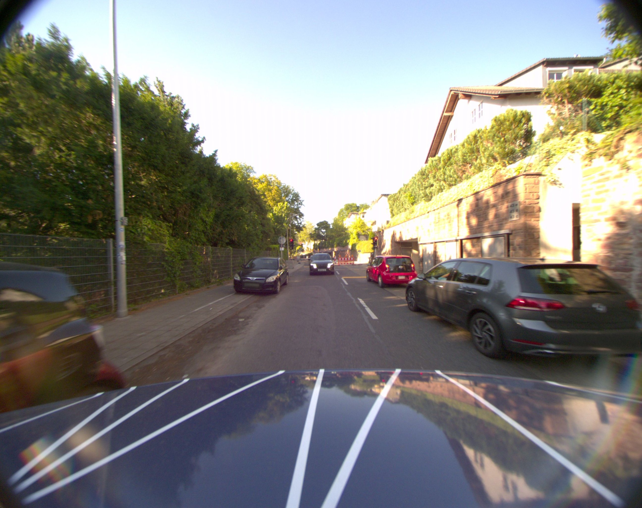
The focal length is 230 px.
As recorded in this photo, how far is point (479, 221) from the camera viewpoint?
9.01 metres

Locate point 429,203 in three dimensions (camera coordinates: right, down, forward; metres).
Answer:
(7.65, -3.82, 16.11)

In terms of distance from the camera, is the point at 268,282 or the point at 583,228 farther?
the point at 268,282

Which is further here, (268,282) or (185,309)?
(268,282)

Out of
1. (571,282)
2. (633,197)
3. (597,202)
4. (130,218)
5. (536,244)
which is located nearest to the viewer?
(571,282)

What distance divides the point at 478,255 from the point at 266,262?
29.2 feet

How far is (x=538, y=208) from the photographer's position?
700 cm

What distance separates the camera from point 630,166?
176 inches

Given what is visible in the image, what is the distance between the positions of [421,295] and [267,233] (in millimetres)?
18818

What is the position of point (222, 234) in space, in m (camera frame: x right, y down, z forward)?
(-5.36, -1.17, 12.08)

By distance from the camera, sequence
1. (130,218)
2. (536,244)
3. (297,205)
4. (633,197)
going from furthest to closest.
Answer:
1. (297,205)
2. (536,244)
3. (130,218)
4. (633,197)

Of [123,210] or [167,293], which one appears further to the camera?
[167,293]

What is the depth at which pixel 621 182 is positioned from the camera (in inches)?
183

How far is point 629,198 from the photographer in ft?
14.9

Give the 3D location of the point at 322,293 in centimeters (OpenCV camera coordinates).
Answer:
(3, 155, 959)

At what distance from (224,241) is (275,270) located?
3.70m

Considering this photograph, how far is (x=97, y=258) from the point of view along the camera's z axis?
5.94 metres

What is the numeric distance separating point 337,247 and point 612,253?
61042mm

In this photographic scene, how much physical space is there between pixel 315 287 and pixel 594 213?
9.53 m

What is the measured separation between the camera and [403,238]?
17.7 m

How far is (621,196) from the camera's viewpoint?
4.66 m

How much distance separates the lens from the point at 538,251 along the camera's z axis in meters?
7.04

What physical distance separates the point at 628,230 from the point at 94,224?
11.7 m
